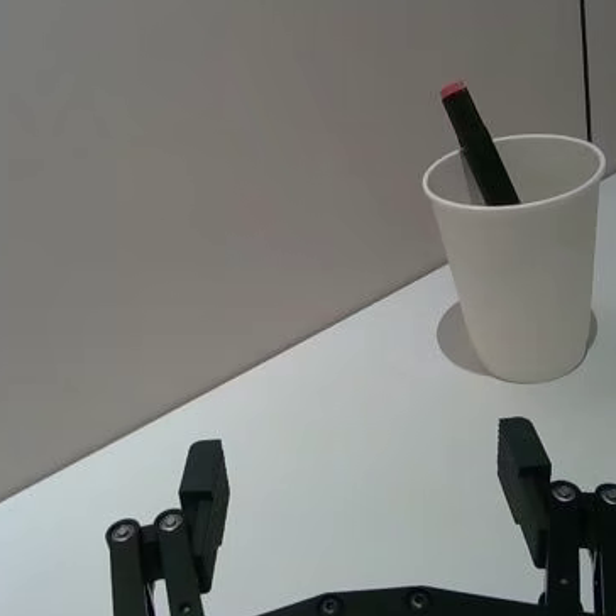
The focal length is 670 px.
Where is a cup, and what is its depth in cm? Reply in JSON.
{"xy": [520, 258], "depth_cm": 29.4}
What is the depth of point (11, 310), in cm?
33.2
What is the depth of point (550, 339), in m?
0.327
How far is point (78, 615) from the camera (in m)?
0.283
